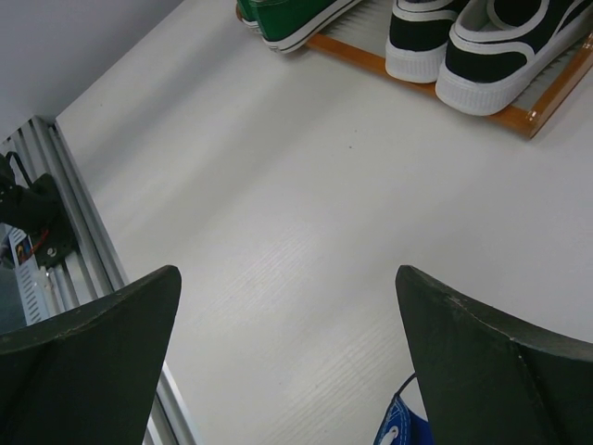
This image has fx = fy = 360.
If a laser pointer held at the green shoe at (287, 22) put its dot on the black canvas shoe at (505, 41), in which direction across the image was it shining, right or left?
right
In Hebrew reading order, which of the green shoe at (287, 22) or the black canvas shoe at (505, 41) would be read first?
the black canvas shoe
